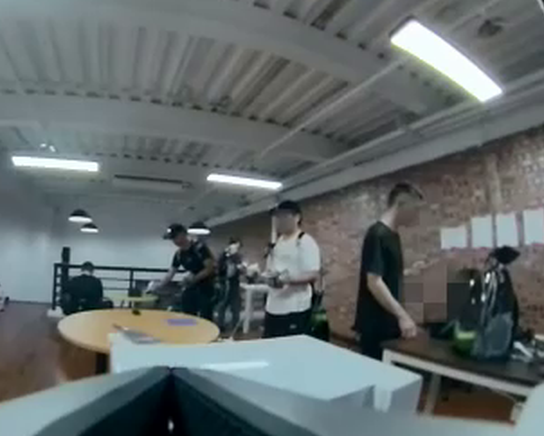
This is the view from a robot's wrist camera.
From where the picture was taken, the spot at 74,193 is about 153 in away.
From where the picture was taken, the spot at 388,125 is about 144 in away.
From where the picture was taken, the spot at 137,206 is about 177 in away.
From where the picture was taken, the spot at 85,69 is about 75 in away.
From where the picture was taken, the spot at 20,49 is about 55 in away.
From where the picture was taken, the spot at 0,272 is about 118 in away.
